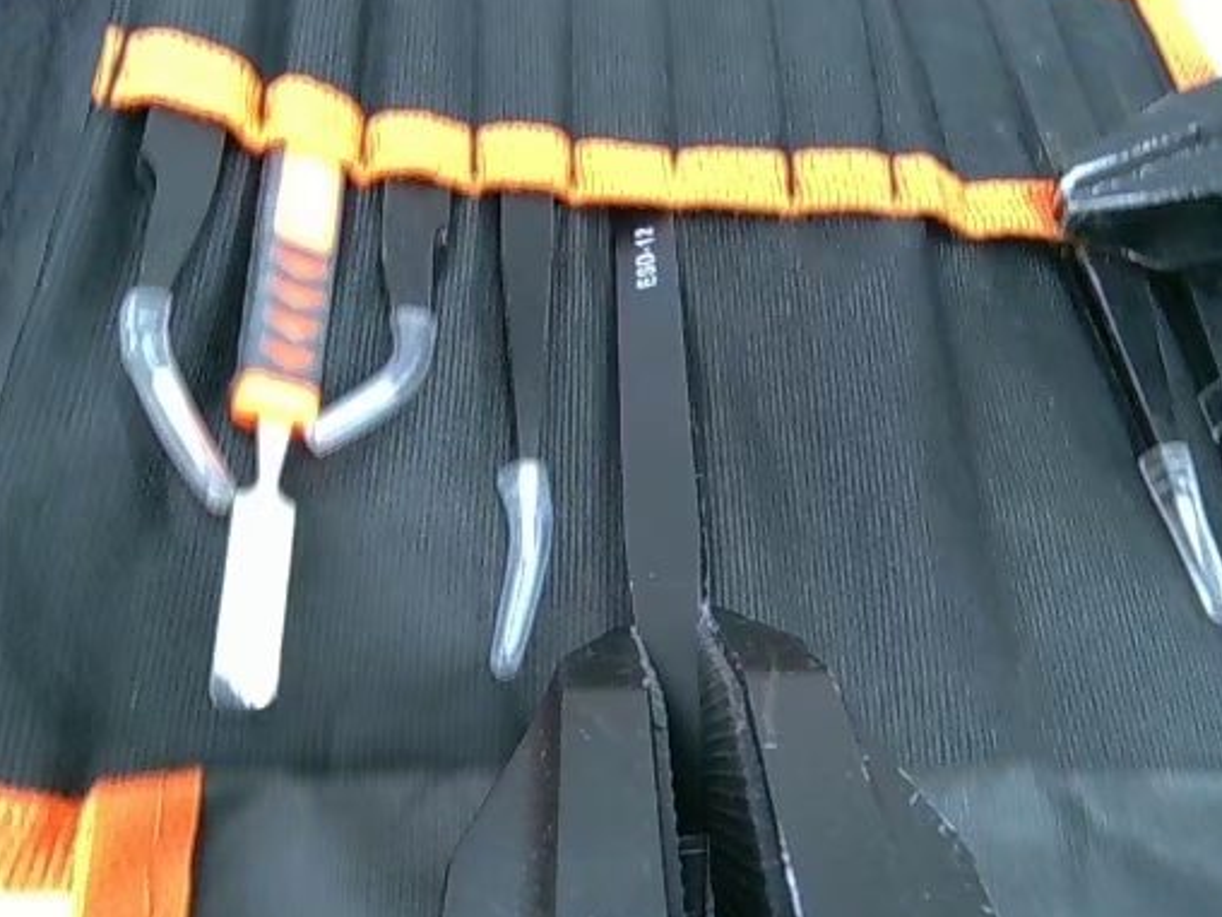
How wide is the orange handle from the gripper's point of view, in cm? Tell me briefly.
About 1.0 centimeters.
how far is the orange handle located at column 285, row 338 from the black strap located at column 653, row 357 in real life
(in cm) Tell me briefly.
I get 4.8 centimeters.
